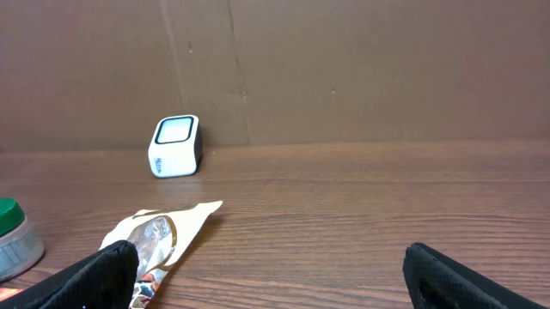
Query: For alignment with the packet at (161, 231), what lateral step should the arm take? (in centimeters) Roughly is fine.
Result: 14 to the left
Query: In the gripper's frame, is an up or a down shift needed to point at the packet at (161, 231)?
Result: down
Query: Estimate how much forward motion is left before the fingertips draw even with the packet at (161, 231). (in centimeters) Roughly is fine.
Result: 20
